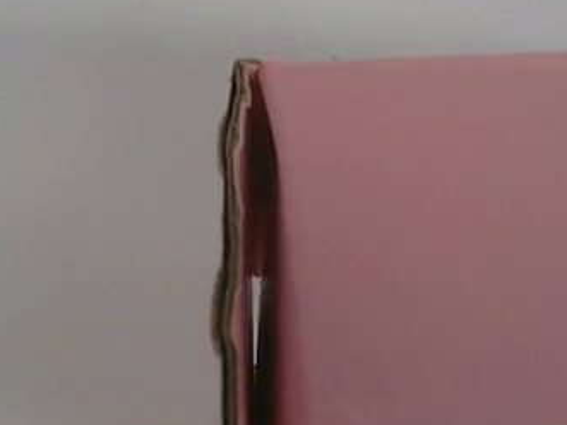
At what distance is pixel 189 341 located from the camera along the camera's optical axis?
23.3 cm

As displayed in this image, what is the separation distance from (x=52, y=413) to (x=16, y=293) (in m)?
0.04

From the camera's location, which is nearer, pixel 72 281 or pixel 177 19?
pixel 72 281

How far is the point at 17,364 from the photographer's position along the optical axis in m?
0.21

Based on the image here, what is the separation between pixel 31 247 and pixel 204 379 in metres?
0.08

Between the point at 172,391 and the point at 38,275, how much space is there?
0.199 feet

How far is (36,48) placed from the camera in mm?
268

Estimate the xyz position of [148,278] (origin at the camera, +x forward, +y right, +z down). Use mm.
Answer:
(239, -49, 24)

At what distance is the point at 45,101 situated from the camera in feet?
0.85

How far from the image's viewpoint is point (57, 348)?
0.702 feet

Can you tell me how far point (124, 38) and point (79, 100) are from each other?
0.132 feet

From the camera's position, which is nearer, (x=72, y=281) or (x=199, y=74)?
(x=72, y=281)

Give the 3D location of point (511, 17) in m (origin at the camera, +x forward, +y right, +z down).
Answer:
(0.408, 0.132, -0.113)

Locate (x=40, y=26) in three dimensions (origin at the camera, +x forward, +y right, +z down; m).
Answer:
(0.274, -0.100, -0.076)

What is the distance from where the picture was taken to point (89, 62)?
0.28m

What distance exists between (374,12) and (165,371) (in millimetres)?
226

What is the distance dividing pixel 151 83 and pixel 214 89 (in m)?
0.03

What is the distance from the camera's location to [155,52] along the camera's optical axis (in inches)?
11.46

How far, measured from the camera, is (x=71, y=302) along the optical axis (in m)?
0.22

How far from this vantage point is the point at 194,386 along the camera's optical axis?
0.23m
